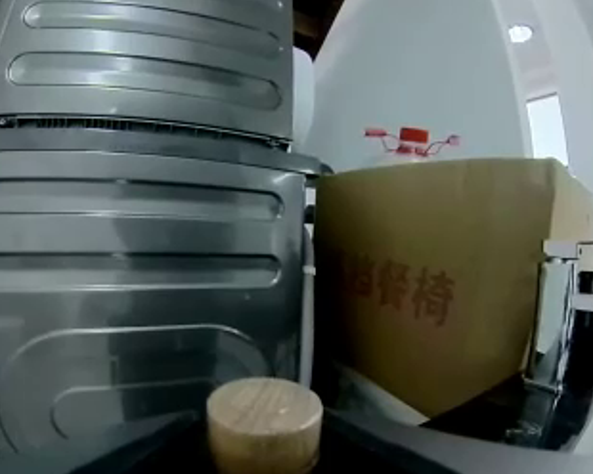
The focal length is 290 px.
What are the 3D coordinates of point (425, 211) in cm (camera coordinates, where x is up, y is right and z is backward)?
(4.7, 22.6, -49.8)

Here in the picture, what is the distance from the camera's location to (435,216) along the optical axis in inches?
18.95

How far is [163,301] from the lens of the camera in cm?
34.2

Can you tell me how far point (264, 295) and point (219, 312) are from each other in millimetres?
74

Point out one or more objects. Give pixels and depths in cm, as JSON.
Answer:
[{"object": "cardboard box", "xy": [446, 283], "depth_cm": 45.4}]

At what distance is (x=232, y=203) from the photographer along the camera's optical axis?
396 millimetres

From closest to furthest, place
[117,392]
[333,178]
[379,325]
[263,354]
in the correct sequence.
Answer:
[117,392]
[263,354]
[379,325]
[333,178]

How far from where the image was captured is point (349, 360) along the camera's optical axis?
25.41 inches

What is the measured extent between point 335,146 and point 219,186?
1.424 m

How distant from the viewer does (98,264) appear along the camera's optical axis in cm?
30.3

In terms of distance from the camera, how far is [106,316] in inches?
11.96

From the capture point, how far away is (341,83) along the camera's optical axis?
1.633 m

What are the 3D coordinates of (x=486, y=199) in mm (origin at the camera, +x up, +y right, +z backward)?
(61, 290, -411)

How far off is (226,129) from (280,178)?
10.6cm

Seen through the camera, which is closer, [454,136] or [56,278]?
[56,278]

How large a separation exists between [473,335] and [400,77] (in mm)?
1248

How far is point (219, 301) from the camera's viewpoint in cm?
38.1

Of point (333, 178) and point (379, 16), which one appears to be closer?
point (333, 178)
